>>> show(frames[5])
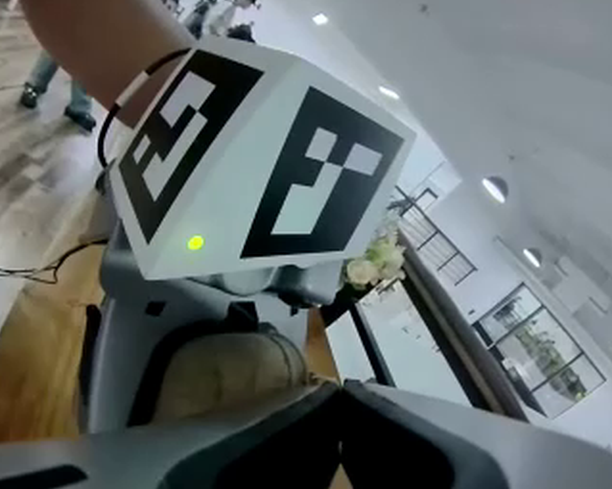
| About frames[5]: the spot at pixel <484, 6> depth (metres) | 2.3 |
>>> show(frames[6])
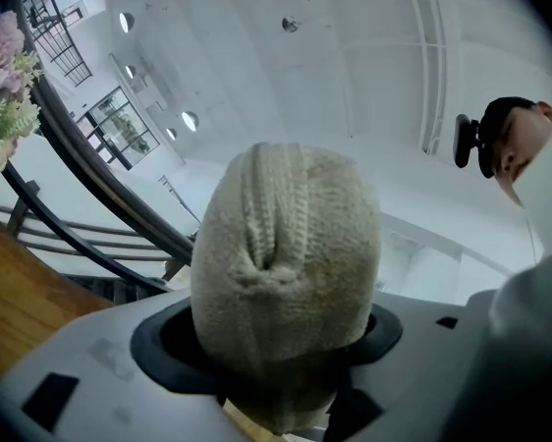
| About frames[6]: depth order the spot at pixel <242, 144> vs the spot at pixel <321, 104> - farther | spot at pixel <242, 144> |
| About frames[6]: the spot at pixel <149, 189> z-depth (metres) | 1.3 |
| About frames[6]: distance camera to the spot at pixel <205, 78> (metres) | 2.4 |
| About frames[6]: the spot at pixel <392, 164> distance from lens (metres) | 1.5 |
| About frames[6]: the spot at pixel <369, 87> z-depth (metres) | 1.4 |
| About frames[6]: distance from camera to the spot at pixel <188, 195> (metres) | 3.2 |
